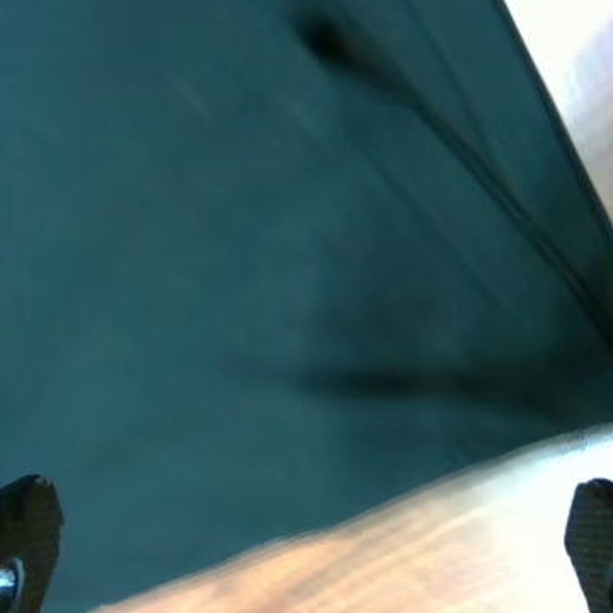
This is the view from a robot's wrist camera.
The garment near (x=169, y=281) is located 12.7cm from the end effector's fingertips.
